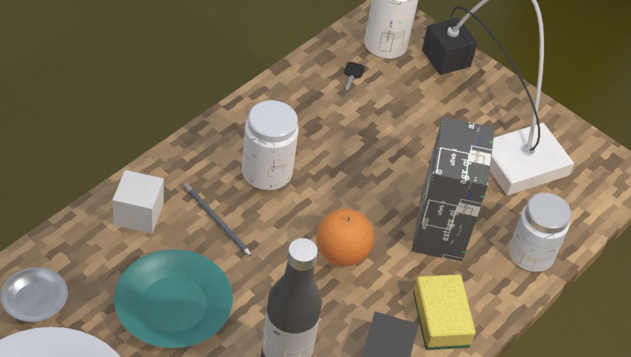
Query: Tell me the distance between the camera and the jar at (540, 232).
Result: 1.49 meters
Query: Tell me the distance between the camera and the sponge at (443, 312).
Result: 1.45 meters
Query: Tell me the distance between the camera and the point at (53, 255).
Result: 1.49 meters
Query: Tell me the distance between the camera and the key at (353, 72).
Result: 1.74 meters
